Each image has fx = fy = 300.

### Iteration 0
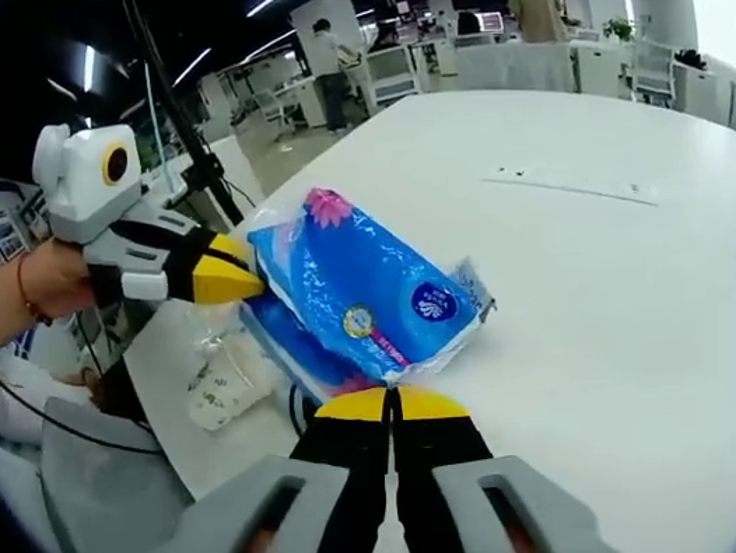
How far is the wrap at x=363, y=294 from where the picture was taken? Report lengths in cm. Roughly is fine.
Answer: 16

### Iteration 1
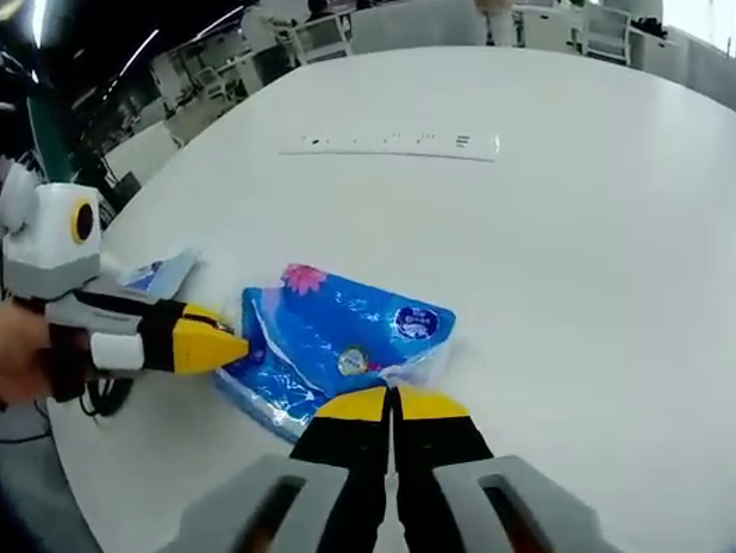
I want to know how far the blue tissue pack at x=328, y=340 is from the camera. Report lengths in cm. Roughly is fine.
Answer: 17
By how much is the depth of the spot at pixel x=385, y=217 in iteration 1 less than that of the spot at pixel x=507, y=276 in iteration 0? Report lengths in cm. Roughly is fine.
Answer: 4
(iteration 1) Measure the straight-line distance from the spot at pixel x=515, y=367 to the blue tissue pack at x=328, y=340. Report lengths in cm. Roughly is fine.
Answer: 11
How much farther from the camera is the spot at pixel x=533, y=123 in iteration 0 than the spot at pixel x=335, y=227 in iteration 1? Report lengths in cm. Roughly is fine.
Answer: 27
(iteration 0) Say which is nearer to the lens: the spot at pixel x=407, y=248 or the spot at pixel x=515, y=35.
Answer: spot at pixel x=407, y=248
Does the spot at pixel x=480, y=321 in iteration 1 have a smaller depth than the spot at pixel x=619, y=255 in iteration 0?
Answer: Yes
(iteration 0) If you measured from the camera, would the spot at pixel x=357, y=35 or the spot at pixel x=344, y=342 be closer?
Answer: spot at pixel x=344, y=342
